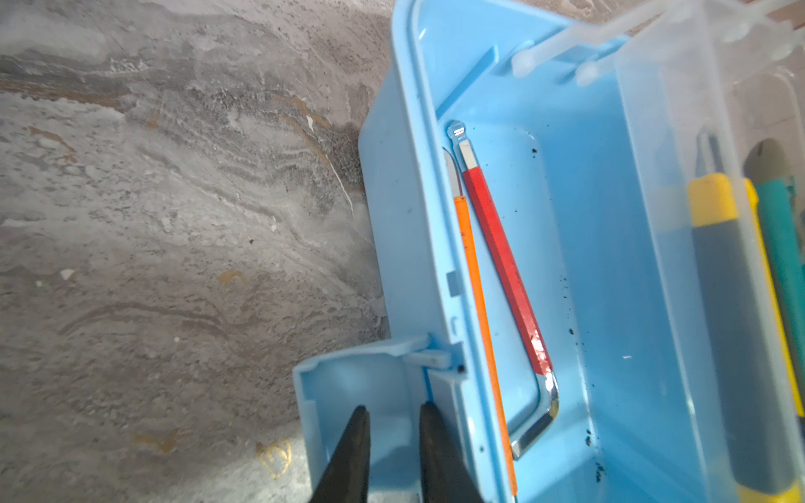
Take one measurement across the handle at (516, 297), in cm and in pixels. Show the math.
Actual size ≈ 12.6 cm
Edge pixels: (470, 168), (545, 375)
Apparent size = √((545 - 470)² + (375 - 168)²) = 220 px
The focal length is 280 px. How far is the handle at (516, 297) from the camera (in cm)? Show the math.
Depth = focal length × actual size / apparent size = 280 × 12.6 / 220 = 16.0 cm
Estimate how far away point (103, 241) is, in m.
0.11
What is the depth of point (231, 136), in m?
0.13
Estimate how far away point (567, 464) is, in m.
0.18
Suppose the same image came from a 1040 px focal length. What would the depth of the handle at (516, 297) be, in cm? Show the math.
Depth = focal length × actual size / apparent size = 1040 × 12.6 / 220 = 59.6 cm
